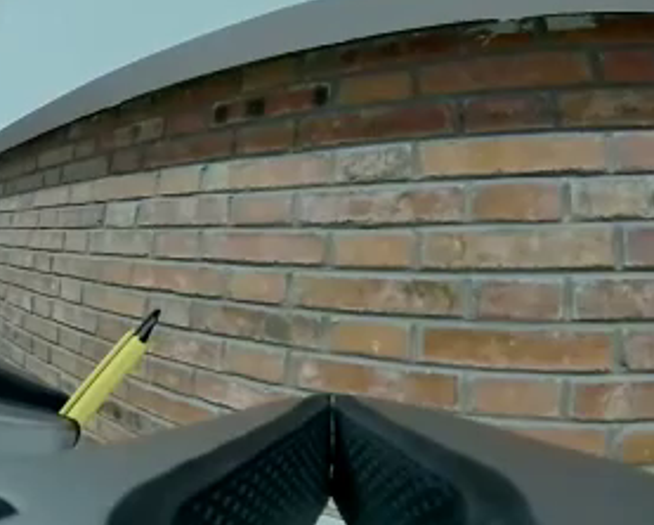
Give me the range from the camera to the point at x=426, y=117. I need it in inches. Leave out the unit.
16.7

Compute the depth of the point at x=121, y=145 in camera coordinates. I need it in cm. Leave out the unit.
68.1

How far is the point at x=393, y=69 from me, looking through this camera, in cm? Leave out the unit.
44.2

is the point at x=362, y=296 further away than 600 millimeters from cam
No.

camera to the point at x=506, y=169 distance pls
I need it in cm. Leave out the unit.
38.6

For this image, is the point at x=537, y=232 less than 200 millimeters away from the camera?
No.

